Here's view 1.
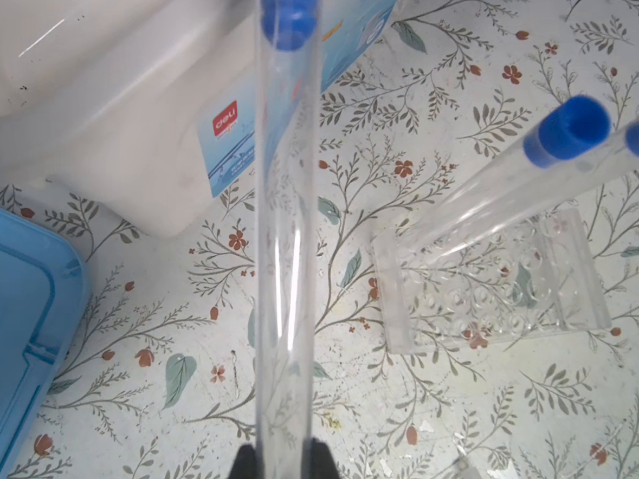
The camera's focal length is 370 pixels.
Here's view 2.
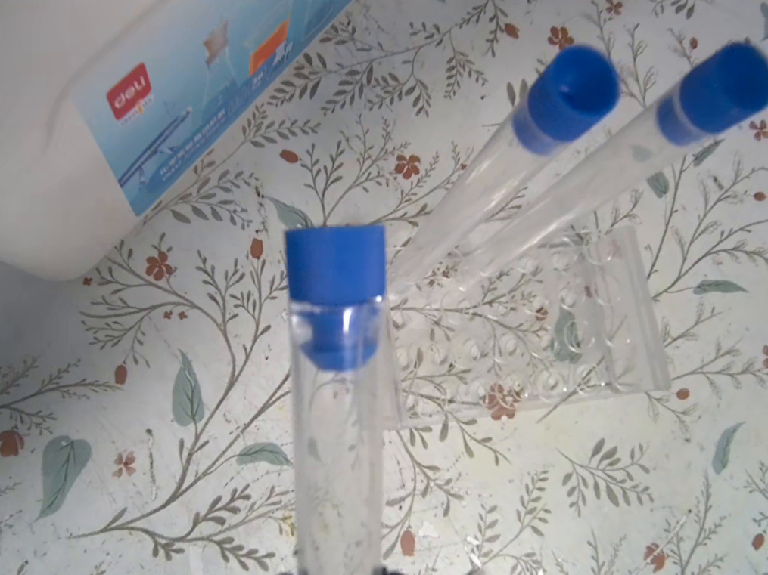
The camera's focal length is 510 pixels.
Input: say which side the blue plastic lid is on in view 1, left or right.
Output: right
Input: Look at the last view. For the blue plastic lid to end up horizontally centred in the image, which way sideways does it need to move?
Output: left
